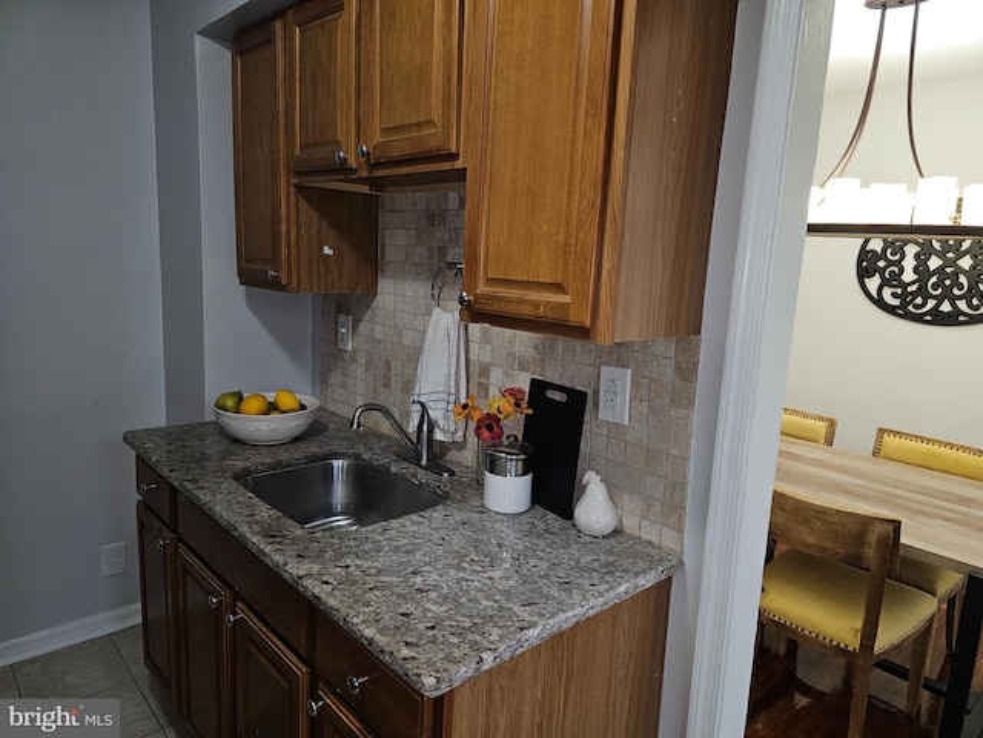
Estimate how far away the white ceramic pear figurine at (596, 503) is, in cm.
140.1
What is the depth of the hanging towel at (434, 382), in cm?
183.1
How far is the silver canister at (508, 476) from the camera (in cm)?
152.3
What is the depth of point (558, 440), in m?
1.547
